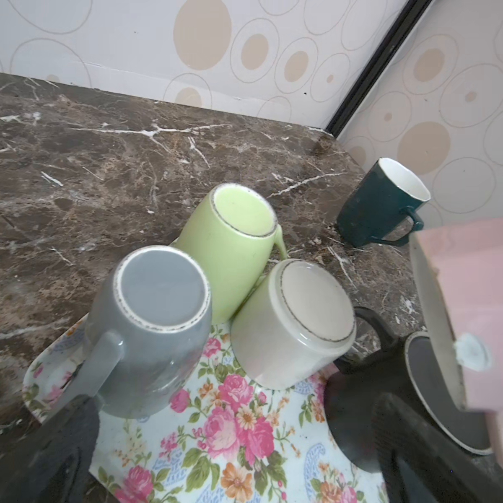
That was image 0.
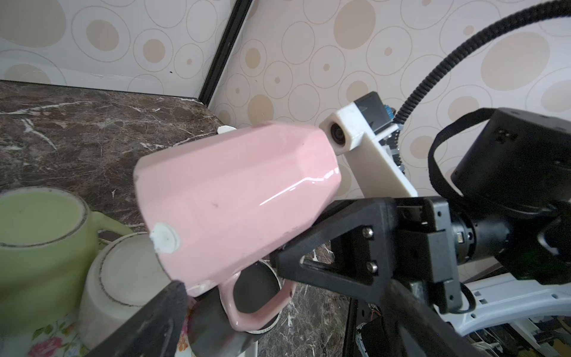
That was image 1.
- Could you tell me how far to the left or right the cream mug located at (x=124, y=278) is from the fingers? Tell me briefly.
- It's 0.138 metres left.
